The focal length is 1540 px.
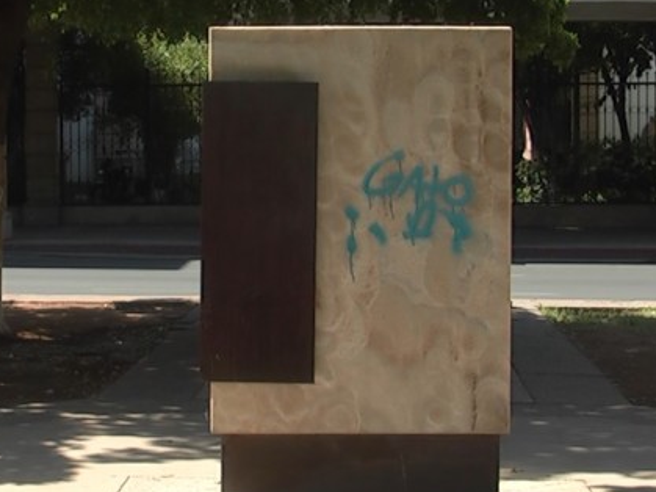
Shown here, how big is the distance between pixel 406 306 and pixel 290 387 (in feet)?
2.28

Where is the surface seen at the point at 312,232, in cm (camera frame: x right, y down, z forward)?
(-8, -6, 746)

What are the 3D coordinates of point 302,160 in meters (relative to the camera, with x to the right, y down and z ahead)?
(-0.12, -0.41, 7.44)

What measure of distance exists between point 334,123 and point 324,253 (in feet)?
2.09

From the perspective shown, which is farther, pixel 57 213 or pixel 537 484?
pixel 57 213

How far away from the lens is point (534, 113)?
31.4 metres

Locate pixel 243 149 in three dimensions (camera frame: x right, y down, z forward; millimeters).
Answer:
(-410, -467, 7449)

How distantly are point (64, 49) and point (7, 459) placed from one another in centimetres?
2311

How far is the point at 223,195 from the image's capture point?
24.5 ft

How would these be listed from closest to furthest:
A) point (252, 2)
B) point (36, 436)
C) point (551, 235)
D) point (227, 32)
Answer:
point (227, 32)
point (36, 436)
point (252, 2)
point (551, 235)

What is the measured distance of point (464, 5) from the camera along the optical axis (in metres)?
13.0

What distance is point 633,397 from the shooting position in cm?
1117

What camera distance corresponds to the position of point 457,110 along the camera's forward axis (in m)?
7.47

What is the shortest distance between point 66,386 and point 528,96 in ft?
69.9

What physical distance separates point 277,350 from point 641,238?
837 inches

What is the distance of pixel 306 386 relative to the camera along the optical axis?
754 centimetres

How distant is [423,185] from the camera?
749cm

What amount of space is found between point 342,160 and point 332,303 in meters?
0.70

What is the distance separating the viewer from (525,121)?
32.9 m

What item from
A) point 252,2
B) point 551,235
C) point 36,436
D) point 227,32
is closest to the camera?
point 227,32

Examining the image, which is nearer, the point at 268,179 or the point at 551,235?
the point at 268,179

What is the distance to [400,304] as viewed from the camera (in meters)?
7.55
